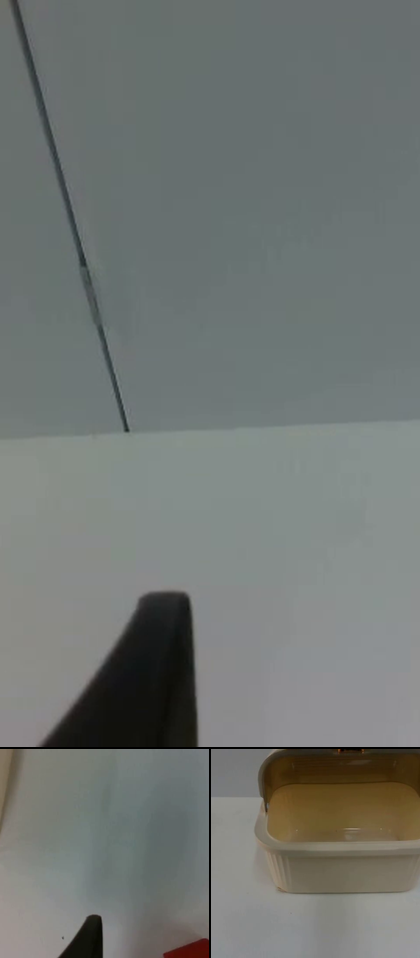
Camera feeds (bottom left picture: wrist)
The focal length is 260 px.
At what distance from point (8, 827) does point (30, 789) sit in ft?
0.171

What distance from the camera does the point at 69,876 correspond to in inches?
11.94

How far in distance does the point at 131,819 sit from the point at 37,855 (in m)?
0.117

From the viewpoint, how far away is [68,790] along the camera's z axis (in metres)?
0.323

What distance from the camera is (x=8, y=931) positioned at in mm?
296

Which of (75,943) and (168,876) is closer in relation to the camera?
(75,943)

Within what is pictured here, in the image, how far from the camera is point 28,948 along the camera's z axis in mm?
291

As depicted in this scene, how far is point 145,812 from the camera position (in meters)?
0.312

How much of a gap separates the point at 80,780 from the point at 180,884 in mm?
170

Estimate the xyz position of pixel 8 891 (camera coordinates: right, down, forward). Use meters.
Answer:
(-0.108, 0.043, 0.304)

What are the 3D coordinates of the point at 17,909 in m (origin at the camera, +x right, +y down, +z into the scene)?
(-0.096, 0.063, 0.299)

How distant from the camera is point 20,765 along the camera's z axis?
0.332 meters

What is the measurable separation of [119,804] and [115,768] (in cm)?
4.6

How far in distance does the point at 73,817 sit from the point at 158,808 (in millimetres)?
100

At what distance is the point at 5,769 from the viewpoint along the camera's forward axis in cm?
31.8

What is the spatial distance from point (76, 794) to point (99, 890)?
0.119m

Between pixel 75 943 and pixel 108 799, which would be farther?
pixel 108 799

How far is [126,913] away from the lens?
0.958 ft

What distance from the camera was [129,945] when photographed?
28.6 cm

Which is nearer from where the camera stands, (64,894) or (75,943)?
(75,943)

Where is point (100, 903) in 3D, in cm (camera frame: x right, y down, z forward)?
(-0.4, 5.6, 29.5)
